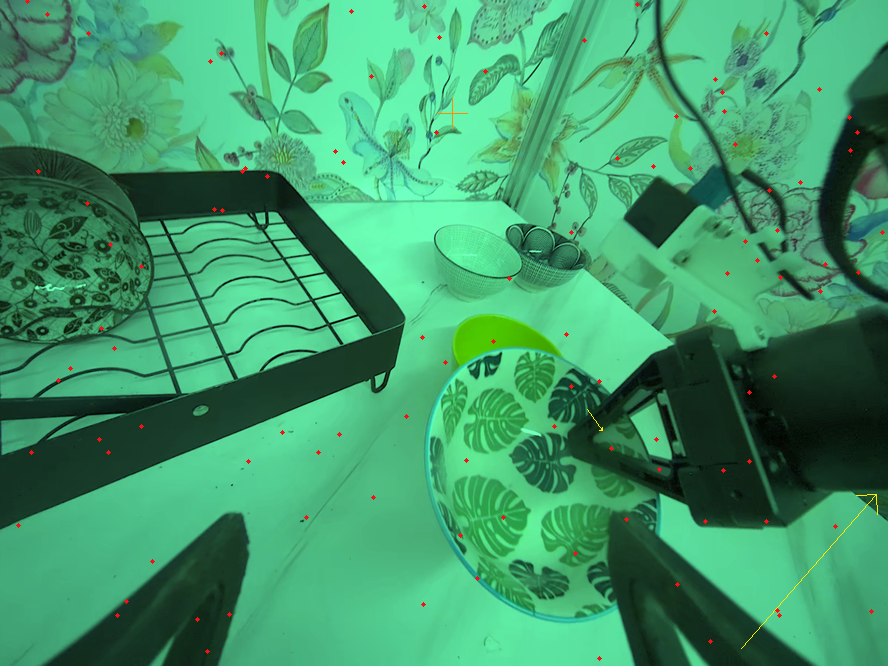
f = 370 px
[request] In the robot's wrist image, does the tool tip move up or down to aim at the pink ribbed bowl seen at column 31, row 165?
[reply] up
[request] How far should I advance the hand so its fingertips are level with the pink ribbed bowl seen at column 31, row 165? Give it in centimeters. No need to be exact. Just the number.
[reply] 22
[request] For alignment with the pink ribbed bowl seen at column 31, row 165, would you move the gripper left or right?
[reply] left
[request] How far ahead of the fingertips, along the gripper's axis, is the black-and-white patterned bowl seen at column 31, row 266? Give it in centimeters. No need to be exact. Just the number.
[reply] 22
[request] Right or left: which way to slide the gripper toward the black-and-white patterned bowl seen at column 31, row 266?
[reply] left
